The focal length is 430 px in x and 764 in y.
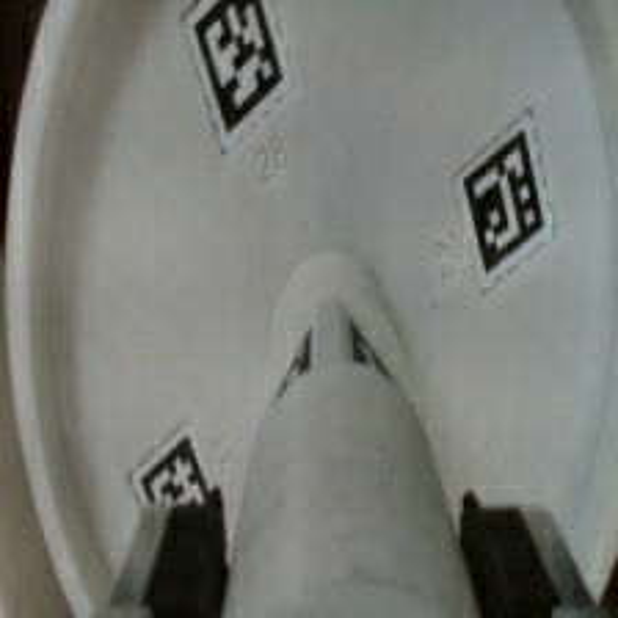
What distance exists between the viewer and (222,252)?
0.472 ft

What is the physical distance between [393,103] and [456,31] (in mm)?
22

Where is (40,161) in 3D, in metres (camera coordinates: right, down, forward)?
(-0.080, -0.024, 0.129)

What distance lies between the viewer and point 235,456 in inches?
6.12

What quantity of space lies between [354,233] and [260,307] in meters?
0.034

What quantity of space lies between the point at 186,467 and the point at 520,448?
118 millimetres

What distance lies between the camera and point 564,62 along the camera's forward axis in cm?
13.5

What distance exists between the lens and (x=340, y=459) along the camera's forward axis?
0.231 ft

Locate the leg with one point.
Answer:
(346, 415)

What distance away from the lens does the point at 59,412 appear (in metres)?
0.151

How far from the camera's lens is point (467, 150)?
5.47 inches

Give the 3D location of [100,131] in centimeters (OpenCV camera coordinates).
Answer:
(-6.7, -3.0, 13.7)

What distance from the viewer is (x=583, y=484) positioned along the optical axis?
15.4 centimetres

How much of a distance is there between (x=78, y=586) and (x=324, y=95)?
0.409 ft

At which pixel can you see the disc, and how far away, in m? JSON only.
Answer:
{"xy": [111, 249], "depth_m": 0.144}

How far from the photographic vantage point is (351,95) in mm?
136
